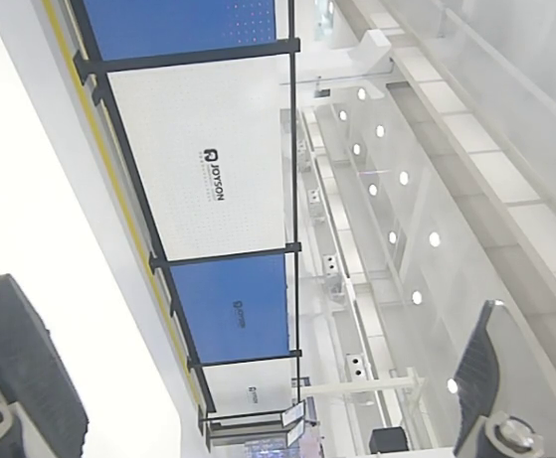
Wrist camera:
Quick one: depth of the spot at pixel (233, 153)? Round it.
~8 feet
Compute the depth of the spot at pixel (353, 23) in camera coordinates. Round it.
~21 feet
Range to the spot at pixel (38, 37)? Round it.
~6 feet
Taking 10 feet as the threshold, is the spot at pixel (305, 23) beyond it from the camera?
yes
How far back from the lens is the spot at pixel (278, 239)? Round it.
~9 feet
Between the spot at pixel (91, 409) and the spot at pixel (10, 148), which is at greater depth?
the spot at pixel (91, 409)
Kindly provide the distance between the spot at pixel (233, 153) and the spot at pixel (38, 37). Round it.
~3 feet
